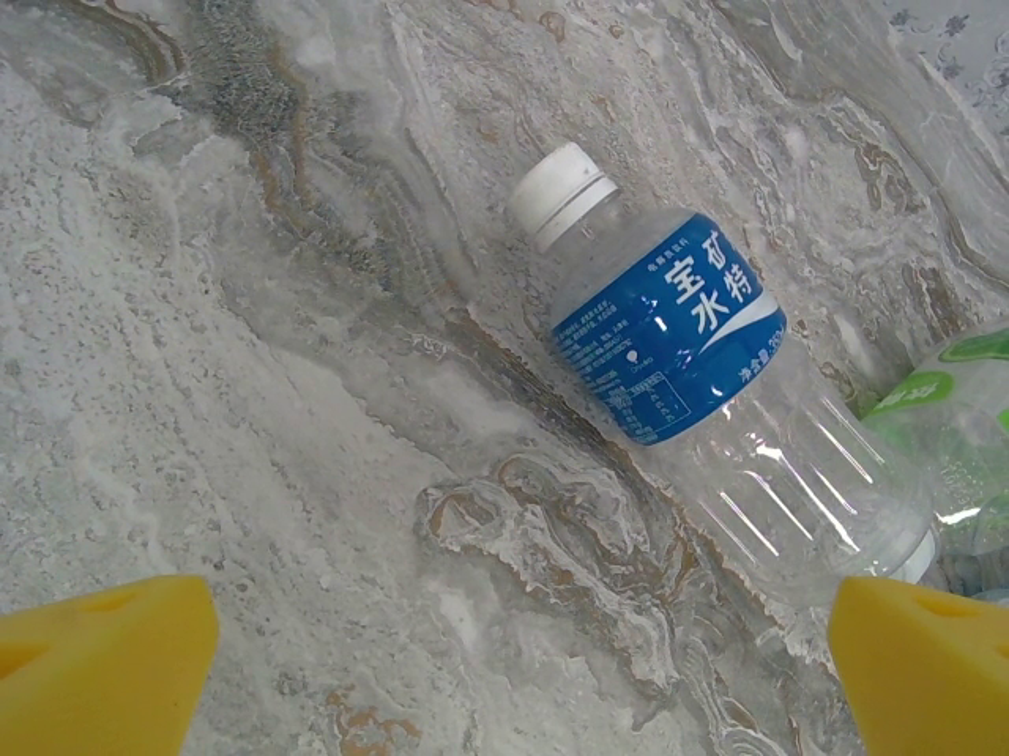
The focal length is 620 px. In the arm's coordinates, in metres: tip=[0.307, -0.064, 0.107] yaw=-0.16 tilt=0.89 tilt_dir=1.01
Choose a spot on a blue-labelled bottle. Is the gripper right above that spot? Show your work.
Blue-labelled bottle: at (678, 333)
Where the gripper would land: (376, 607)
Gap right in the picture: about 0.064 m
Gap up in the picture: about 0.072 m
Picture right, in the arm's axes = (cos(yaw), sin(yaw)) = (cos(-0.16), sin(-0.16)) = (0.987, -0.159)
Picture up, in the arm's axes = (-sin(yaw), cos(yaw)) = (0.159, 0.987)
Move = gap right * picture right + gap up * picture up = 0.064 * (0.987, -0.159) + 0.072 * (0.159, 0.987) = (0.075, 0.061) m
Target = tip + move = (0.307, -0.064) + (0.075, 0.061) = (0.382, -0.003) m
Distance to move = sqrt(0.075^2 + 0.061^2) = 0.097 m
Lined up (within 0.02 m)? 0.097 >= 0.02, so no
